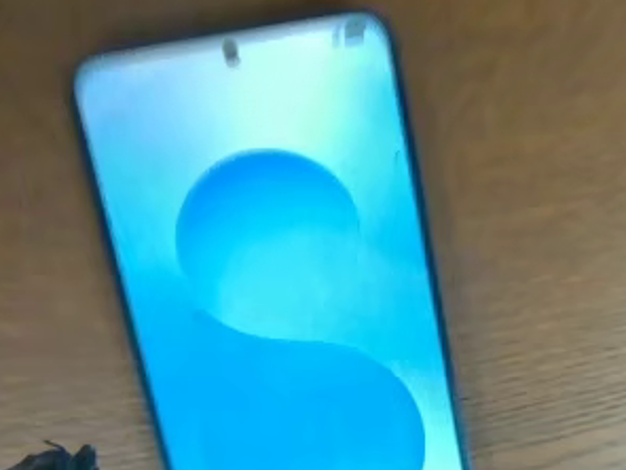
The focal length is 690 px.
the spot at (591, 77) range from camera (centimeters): 17
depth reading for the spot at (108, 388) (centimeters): 19
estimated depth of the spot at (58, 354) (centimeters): 19
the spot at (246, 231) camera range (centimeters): 17
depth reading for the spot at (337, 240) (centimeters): 17
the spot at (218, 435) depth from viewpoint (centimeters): 18
